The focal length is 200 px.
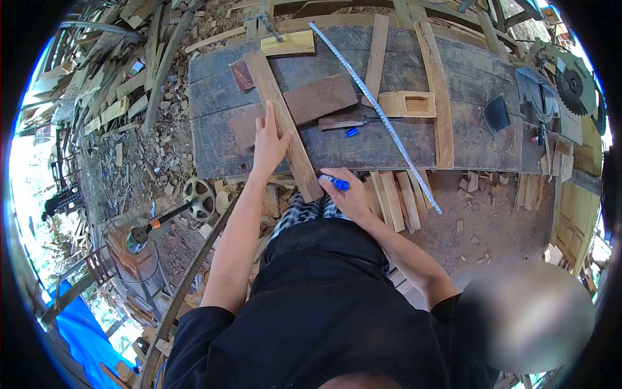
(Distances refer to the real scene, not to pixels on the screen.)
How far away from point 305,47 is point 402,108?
0.294 meters

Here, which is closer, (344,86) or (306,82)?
(344,86)

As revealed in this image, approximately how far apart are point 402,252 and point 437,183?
1.089 meters

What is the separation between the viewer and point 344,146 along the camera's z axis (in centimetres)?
50.2

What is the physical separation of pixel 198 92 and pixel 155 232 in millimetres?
1868

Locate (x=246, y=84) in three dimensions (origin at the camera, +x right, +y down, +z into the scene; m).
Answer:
(-0.182, -0.303, 0.463)

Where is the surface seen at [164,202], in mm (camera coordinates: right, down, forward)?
(-1493, 70, 1589)

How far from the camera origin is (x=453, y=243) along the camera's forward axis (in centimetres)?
131.2

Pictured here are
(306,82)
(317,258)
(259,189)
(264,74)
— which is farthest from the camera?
(306,82)

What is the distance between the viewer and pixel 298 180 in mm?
468

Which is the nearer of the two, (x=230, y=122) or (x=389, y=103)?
(x=389, y=103)

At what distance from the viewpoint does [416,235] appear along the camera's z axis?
1.319 m

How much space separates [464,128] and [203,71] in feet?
2.676

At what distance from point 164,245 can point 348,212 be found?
2.283 metres

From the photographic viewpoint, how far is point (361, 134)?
484 mm

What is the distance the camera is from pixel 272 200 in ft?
4.261

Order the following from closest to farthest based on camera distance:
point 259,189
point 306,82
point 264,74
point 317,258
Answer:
1. point 317,258
2. point 259,189
3. point 264,74
4. point 306,82

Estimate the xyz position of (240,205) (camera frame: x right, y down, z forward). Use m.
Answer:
(-0.127, 0.018, 0.334)

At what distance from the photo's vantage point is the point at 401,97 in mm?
399

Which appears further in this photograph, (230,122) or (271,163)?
(230,122)

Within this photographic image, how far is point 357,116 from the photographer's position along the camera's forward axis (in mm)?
454

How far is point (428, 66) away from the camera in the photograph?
0.381 metres

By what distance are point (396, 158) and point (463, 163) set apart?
0.747 feet
